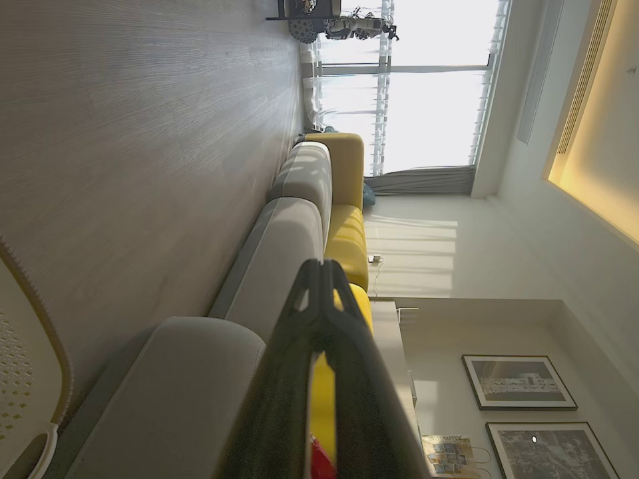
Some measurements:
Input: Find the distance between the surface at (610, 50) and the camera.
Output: About 2571 mm
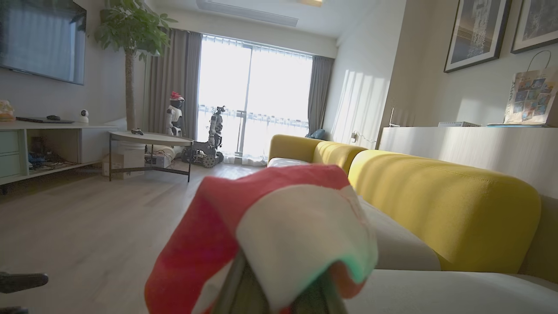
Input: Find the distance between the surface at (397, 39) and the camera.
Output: About 1978 mm
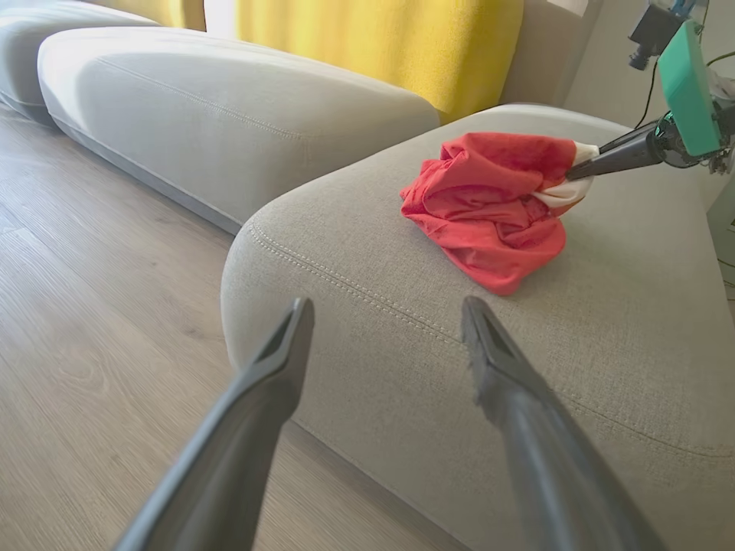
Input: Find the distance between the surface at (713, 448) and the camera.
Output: About 245 mm
